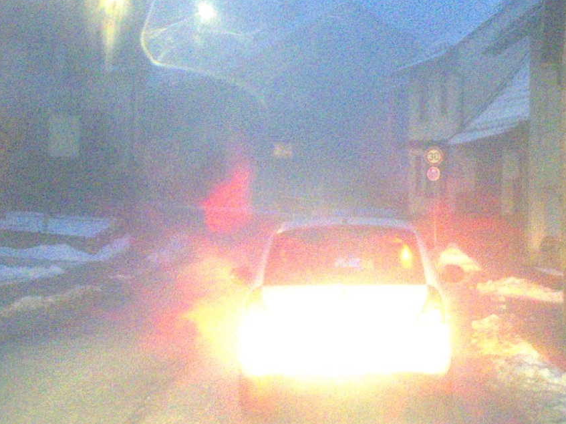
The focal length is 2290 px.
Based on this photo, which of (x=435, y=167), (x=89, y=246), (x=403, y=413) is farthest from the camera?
(x=435, y=167)

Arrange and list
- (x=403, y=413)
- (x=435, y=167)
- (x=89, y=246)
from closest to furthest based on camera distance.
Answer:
1. (x=403, y=413)
2. (x=89, y=246)
3. (x=435, y=167)

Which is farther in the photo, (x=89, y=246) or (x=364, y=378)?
(x=89, y=246)

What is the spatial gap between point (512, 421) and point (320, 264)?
1734mm

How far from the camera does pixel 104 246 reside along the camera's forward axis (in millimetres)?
56718

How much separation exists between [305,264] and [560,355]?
6.01 meters

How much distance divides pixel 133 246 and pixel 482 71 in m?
20.6

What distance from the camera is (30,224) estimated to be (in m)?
56.5

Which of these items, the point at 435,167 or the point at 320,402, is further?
the point at 435,167

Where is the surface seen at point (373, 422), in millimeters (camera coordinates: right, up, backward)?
(627, -1456, -15924)

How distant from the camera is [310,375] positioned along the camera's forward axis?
1601 centimetres

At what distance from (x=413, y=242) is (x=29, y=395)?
3.65 m

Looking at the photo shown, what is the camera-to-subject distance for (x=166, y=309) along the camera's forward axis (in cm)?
1604

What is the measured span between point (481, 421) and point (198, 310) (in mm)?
2155

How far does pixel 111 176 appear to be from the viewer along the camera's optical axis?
75.7 meters

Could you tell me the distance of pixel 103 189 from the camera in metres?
75.7

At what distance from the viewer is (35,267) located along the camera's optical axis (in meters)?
47.5

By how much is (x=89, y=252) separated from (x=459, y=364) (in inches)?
1607

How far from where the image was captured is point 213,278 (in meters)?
16.0

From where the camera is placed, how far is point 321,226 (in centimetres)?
1640

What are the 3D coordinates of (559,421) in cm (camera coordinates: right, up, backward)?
(184, -139, -1518)

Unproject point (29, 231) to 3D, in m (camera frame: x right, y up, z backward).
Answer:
(-6.20, -0.48, -56.55)
